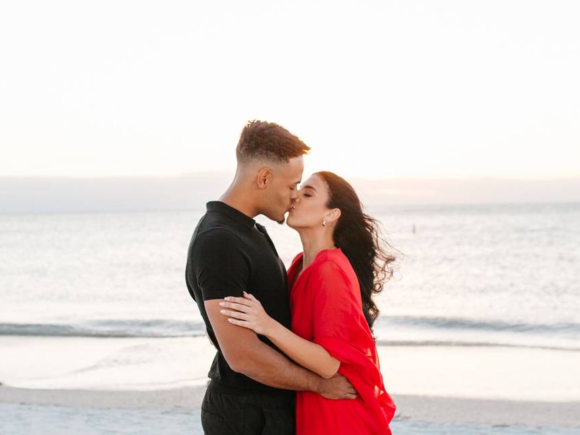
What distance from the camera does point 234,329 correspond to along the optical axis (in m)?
2.65

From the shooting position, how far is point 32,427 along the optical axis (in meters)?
7.10

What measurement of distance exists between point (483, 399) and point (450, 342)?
471 cm

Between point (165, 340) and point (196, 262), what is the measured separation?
39.9ft

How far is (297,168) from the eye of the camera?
2.98m

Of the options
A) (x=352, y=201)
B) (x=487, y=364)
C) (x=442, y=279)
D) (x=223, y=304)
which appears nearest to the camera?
(x=223, y=304)

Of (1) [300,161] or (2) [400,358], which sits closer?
(1) [300,161]

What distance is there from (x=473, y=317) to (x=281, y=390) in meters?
15.8

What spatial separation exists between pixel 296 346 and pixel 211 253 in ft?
1.66

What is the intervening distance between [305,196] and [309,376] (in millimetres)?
874

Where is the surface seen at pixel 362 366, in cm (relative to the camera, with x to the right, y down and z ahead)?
(31, 63, 291)

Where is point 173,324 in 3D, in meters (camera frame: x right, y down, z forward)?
(-2.87, 2.63, 16.74)

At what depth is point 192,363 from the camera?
1145 cm

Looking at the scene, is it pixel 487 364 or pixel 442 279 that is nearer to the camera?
pixel 487 364

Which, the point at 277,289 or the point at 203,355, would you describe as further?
the point at 203,355

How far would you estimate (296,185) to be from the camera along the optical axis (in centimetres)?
305

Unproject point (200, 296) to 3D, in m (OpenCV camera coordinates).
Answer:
(-0.37, 0.33, 2.83)

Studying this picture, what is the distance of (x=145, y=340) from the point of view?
1431 centimetres

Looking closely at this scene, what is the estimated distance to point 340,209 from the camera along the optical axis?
3311mm

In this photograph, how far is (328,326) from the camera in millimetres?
2843

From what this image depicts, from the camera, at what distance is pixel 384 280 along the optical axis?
374 cm

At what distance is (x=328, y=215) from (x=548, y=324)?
1475 cm

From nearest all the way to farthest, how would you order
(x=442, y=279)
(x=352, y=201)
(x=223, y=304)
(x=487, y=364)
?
(x=223, y=304) → (x=352, y=201) → (x=487, y=364) → (x=442, y=279)
